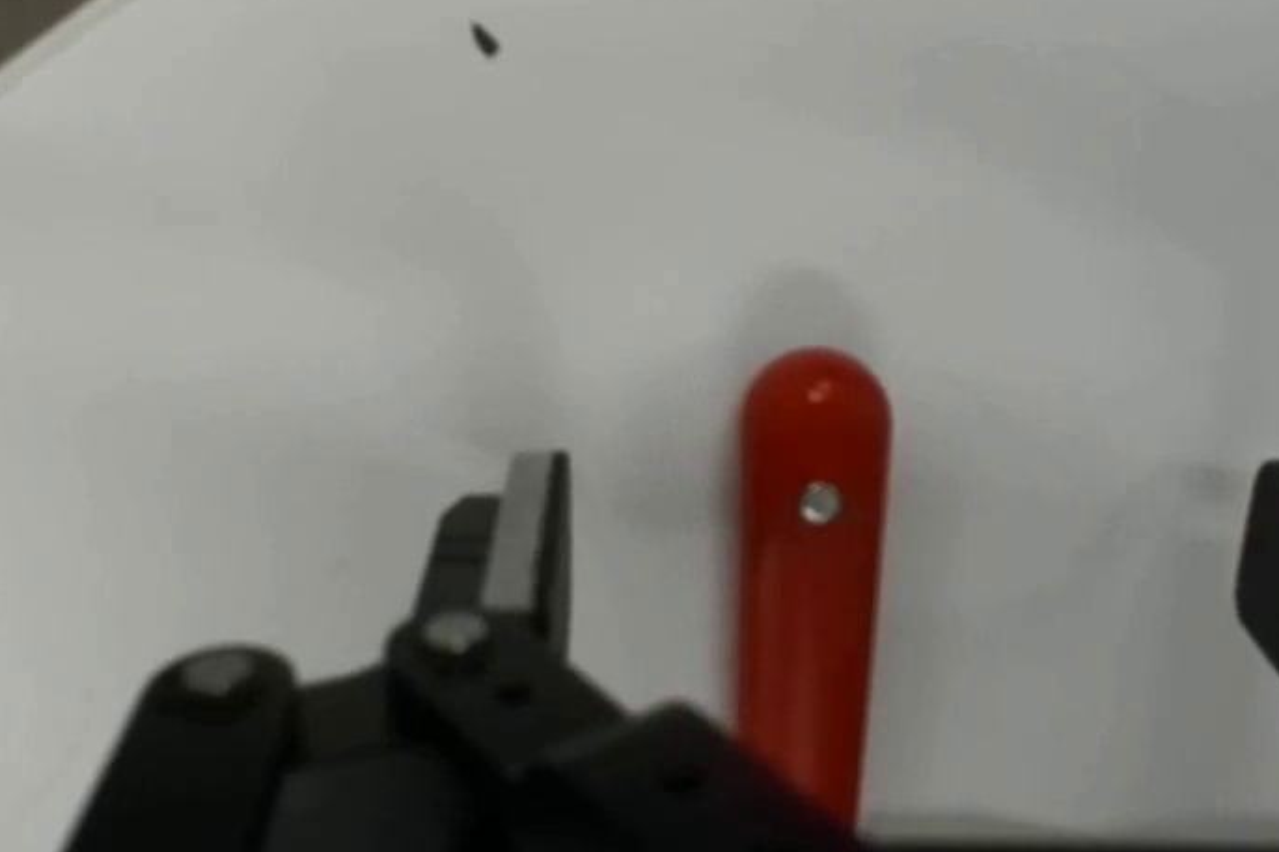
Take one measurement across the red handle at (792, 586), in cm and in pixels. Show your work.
Physical size ≈ 1.7 cm
Edges: (734, 586), (878, 588)
Size in pixels = √((878 - 734)² + (588 - 586)²) = 144 px
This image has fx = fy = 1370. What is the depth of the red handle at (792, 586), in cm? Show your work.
Depth = focal length × physical size / size in pixels = 1370 × 1.7 / 144 = 16.2 cm
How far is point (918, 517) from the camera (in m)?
0.171
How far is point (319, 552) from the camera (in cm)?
17.1
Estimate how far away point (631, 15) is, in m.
0.159
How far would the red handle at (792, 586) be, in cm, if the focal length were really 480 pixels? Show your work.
Depth = focal length × physical size / size in pixels = 480 × 1.7 / 144 = 5.7 cm
